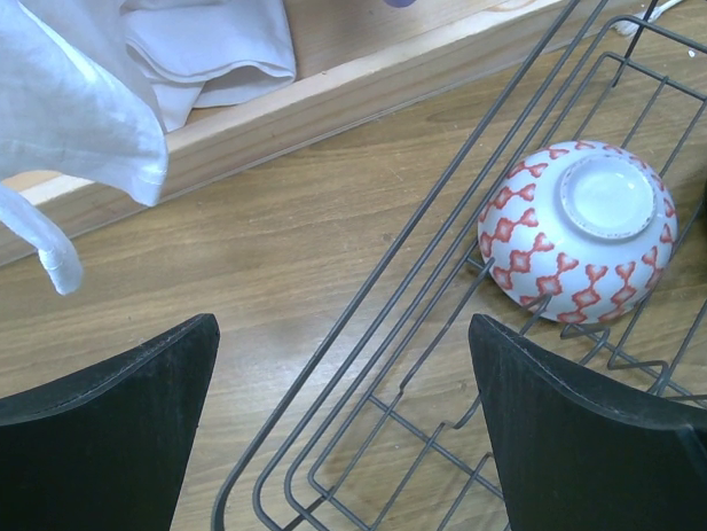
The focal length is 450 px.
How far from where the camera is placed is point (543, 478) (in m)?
0.090

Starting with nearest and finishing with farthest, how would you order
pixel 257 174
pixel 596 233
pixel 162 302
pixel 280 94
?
pixel 596 233, pixel 280 94, pixel 162 302, pixel 257 174

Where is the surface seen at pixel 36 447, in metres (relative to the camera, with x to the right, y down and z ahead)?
(-0.049, 0.028, 0.069)

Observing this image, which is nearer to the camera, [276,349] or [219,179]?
[276,349]

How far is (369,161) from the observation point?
347 millimetres

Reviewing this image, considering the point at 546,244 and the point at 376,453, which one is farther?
the point at 376,453

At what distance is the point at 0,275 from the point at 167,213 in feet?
0.464

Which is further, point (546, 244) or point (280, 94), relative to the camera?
point (280, 94)

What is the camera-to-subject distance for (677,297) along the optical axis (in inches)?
11.40

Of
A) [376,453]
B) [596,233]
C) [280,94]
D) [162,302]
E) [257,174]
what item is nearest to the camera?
[596,233]

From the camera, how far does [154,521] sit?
0.347ft

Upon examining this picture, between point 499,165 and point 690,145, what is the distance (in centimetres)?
13.9

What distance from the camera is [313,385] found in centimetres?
30.2

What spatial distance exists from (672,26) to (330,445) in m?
0.413

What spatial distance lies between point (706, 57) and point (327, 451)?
40.7 centimetres

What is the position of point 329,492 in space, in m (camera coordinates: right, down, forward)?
(-0.015, 0.142, 0.279)

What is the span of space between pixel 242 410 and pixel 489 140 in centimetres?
26.5

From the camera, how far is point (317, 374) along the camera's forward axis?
0.304 metres

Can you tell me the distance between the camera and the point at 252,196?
349 mm

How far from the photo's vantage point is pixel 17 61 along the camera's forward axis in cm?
14.9

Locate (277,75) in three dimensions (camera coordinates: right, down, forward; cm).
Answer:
(-5.8, -14.5, 34.3)

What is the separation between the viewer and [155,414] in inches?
4.21

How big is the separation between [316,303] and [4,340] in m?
0.240
